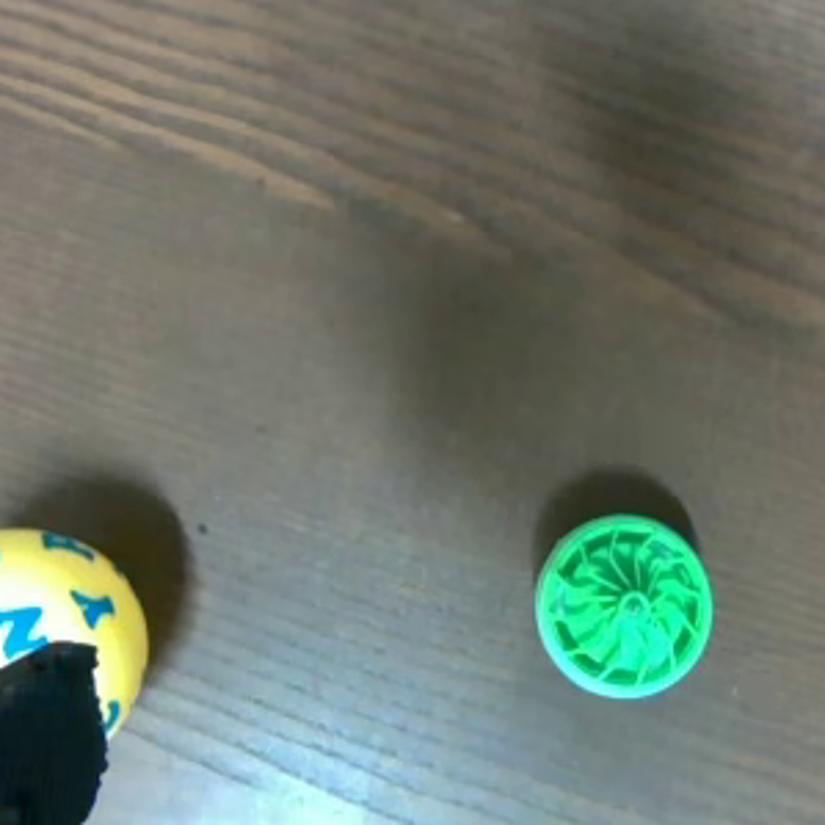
(1) Trimming one side off the image so that the yellow ball is cut out, which side goes, the right or left?
Solution: left
(2) Counting sideways only, which of the yellow ball or the green disc sits farther from the left side of the frame?
Solution: the green disc
